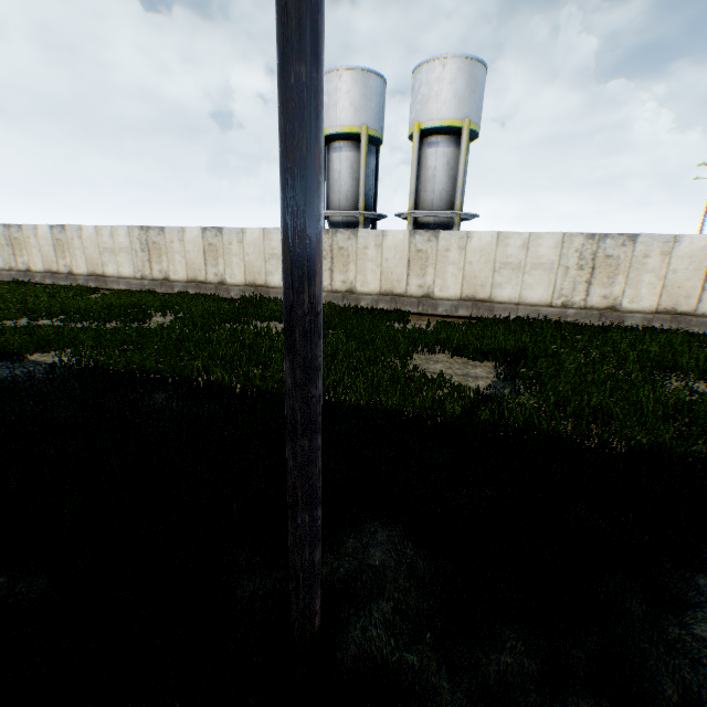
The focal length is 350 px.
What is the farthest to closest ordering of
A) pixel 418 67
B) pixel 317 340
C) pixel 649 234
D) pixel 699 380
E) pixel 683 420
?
pixel 418 67, pixel 649 234, pixel 699 380, pixel 683 420, pixel 317 340

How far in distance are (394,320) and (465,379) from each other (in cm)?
635

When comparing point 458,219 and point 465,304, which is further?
point 458,219

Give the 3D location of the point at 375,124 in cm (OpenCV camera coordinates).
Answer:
(128, -1366, 2106)

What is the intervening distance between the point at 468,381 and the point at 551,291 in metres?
9.07

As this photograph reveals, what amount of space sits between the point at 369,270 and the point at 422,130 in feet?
31.7

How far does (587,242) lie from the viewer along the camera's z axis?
45.5ft

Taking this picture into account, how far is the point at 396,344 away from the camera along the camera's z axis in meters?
9.95

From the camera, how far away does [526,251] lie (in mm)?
14570

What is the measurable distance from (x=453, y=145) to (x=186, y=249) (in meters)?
15.9

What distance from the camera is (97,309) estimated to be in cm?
1361

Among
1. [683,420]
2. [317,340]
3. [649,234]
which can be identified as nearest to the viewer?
[317,340]

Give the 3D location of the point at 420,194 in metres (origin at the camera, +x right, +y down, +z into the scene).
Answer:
(3.99, -9.46, 21.09)

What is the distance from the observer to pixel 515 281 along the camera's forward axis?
1498cm

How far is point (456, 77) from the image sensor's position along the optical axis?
729 inches

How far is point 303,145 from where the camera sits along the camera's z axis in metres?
1.61

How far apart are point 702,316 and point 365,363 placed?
14111 mm

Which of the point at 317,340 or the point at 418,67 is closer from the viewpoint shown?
the point at 317,340

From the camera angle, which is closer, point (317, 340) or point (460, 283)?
point (317, 340)

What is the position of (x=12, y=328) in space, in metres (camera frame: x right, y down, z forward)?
(-10.05, -0.73, 10.43)

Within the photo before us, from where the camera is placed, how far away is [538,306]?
49.1ft

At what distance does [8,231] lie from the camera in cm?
2281

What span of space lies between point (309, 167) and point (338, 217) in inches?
882
